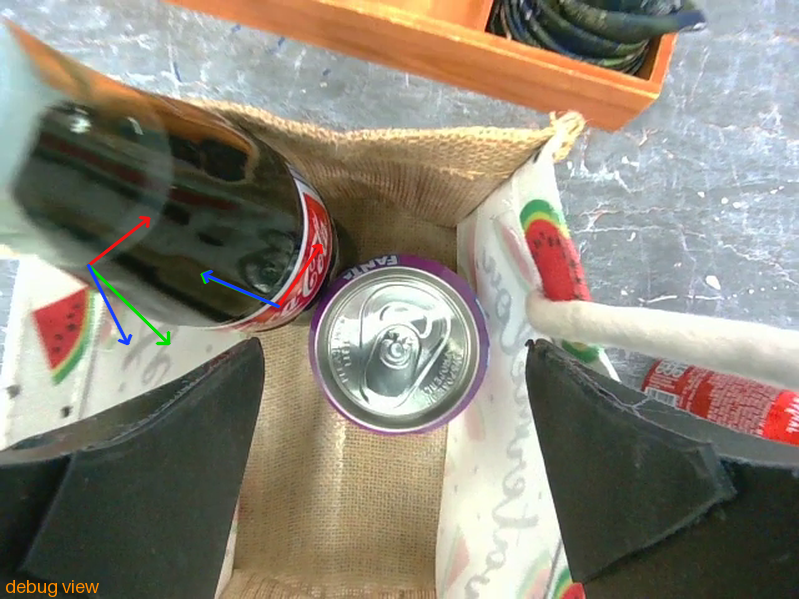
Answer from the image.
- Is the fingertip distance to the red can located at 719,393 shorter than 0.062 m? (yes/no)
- No.
